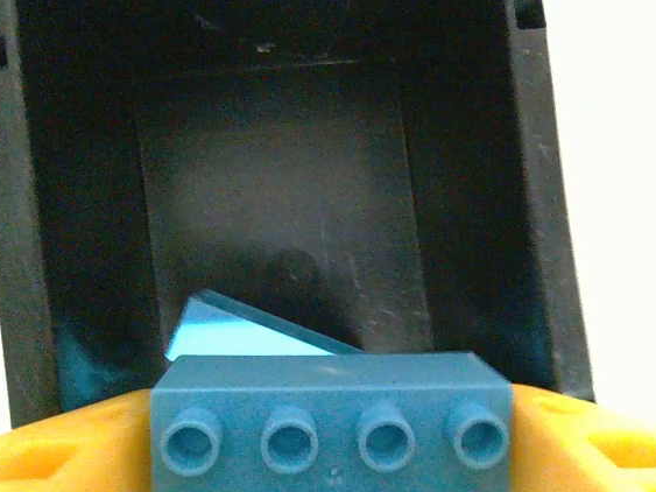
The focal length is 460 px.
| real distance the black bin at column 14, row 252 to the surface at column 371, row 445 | 3 in |
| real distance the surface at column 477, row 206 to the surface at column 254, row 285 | 3 in |
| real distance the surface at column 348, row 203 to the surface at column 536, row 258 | 3 in |
